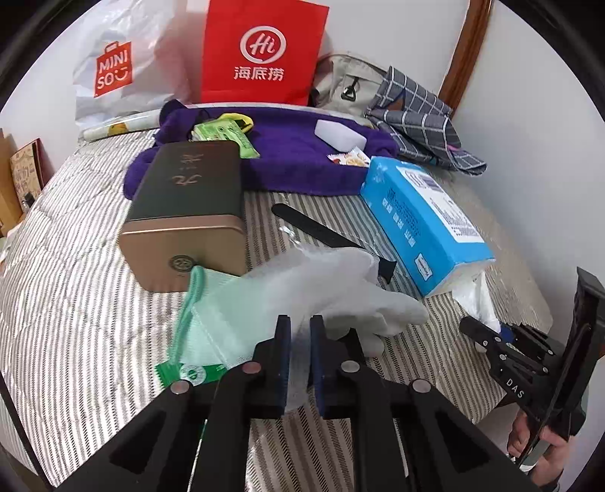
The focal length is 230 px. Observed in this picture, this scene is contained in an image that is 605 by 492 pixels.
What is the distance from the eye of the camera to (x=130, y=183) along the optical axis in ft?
0.611

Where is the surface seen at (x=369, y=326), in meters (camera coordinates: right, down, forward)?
(0.048, 0.042, 0.148)

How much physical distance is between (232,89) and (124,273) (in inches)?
15.85

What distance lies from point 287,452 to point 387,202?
0.237 metres

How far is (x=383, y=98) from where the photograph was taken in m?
0.385

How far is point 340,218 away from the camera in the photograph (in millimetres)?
244

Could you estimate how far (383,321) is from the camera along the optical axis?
146 mm

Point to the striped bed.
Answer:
[75, 302]

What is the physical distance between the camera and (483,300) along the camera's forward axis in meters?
0.184

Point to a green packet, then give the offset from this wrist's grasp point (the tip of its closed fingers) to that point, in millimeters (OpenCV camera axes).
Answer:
(189, 372), offset (-65, 31, -14)

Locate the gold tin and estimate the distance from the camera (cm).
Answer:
(189, 227), 11.4 cm

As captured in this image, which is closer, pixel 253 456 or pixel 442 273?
pixel 253 456

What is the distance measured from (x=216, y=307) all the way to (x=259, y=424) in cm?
7.8

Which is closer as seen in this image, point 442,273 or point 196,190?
point 196,190

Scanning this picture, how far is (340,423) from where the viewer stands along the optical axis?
4.89 inches

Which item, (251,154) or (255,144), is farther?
(255,144)

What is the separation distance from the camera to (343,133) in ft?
1.040

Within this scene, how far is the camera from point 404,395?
0.215 feet

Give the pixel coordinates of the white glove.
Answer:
(329, 287)

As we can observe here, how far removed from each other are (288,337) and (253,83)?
0.466m

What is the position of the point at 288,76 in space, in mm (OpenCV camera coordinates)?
(-21, -371, 353)
